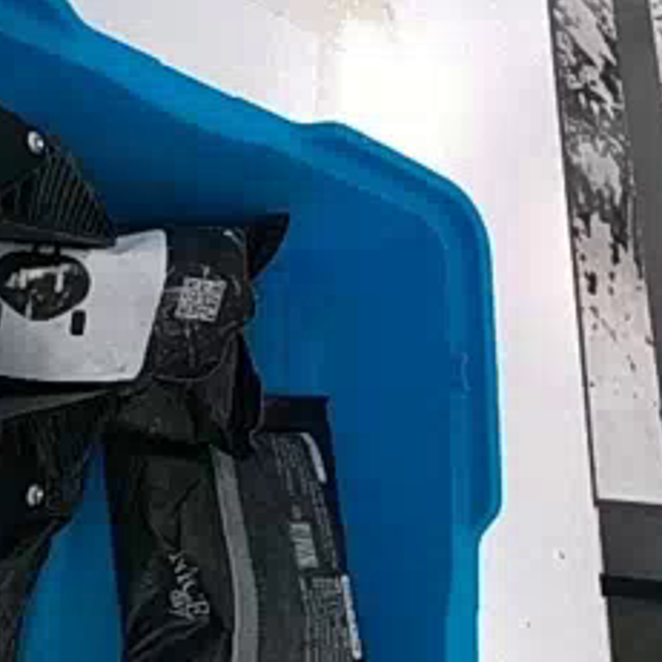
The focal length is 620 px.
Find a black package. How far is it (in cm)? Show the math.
Location: (230, 554)
Edges: (116, 548), (342, 526)
Span in the image = sqrt((342 - 116)^2 + (548 - 526)^2) = 227 px
Actual span: about 7.4 cm
Depth = focal length * actual span / span in the image = 620 * 7.4 / 227 = 20.2 cm
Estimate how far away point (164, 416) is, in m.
0.190
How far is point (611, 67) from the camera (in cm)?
237.5
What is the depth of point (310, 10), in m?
0.322
